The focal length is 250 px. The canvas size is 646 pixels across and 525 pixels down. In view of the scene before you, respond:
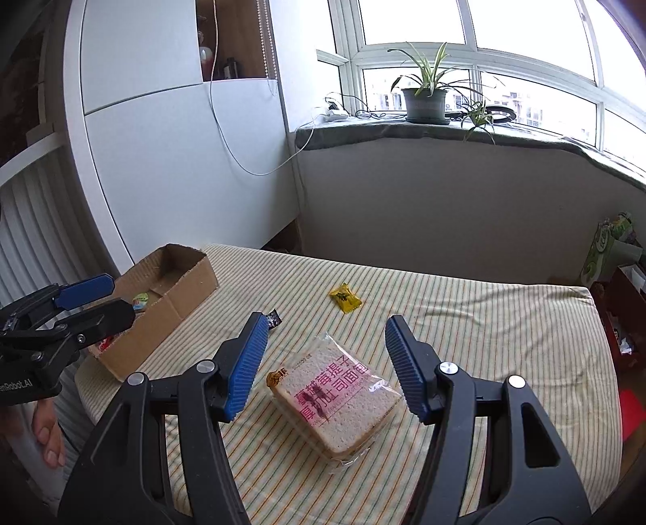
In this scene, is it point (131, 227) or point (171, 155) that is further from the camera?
point (171, 155)

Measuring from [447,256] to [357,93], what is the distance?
1069 millimetres

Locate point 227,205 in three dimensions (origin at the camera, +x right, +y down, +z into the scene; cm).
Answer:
(-25.6, -13.2, 61.2)

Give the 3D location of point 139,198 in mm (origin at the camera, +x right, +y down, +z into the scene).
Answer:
(-366, -113, 385)

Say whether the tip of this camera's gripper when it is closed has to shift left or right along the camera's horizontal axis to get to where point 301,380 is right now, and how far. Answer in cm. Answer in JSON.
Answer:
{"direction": "left", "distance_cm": 2.2}

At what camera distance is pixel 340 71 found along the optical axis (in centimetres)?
113.5

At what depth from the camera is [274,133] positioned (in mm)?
722

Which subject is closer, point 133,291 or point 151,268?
point 133,291

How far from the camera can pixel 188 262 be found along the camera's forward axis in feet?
1.393

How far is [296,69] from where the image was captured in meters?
0.722

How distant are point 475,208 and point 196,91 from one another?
0.798 metres

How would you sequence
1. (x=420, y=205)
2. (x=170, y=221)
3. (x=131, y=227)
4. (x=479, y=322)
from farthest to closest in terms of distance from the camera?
(x=420, y=205), (x=170, y=221), (x=131, y=227), (x=479, y=322)

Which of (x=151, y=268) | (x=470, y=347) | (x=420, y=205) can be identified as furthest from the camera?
(x=420, y=205)

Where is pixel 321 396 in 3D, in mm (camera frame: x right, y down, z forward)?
(-2, 122, 191)

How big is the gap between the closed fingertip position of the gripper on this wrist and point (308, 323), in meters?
0.192

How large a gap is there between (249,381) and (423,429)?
190mm

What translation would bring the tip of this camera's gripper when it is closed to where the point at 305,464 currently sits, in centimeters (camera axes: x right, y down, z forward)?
(-1.8, 14.9, 3.4)

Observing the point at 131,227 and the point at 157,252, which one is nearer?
the point at 131,227

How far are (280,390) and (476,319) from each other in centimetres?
24.9

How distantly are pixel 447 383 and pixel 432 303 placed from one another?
0.265 m

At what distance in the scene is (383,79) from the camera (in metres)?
1.142

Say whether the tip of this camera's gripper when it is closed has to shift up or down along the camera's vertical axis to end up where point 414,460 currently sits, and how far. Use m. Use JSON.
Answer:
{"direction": "down", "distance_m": 0.141}

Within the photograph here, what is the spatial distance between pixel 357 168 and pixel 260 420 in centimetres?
69.9

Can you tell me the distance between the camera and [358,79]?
1.161m

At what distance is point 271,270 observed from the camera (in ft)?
1.389

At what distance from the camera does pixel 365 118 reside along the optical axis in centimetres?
83.6

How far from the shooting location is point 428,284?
1.113 feet
